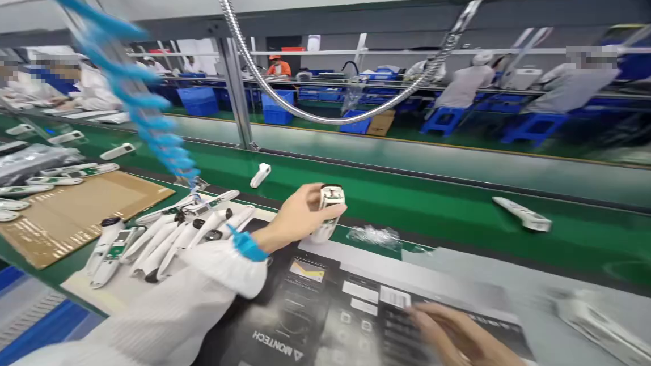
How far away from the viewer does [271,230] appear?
218 mm

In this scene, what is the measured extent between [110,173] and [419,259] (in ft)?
3.25

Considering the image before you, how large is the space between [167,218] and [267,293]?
1.027 feet

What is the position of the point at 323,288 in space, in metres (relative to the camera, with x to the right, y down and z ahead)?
(-0.005, 0.251, 0.315)

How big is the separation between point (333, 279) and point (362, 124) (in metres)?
2.97

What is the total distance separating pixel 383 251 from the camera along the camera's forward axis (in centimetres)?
40.7

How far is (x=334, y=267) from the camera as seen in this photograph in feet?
1.15

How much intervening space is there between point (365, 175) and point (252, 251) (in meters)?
0.54

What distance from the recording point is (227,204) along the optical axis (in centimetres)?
43.8

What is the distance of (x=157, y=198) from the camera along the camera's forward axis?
430mm

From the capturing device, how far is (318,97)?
4805 millimetres

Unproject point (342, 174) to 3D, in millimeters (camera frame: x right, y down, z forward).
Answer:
(57, -43, 677)

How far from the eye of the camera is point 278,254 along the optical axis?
13.89 inches

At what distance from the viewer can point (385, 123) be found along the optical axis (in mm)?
2798

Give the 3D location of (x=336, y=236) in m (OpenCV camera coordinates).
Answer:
(0.023, 0.165, 0.421)

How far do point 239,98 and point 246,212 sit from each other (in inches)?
21.31

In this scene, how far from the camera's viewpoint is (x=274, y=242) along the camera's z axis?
0.710 feet
